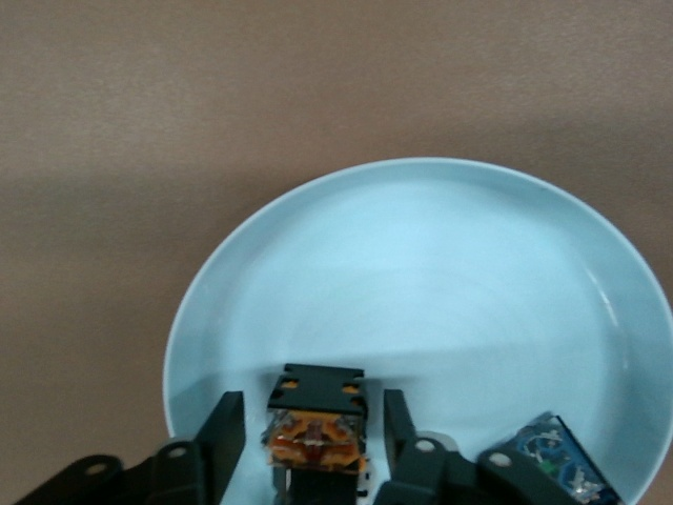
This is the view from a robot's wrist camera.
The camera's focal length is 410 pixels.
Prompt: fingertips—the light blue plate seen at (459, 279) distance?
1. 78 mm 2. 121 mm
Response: 1. 78 mm

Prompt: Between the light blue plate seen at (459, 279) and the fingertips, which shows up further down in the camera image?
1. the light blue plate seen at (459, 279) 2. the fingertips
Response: 2. the fingertips

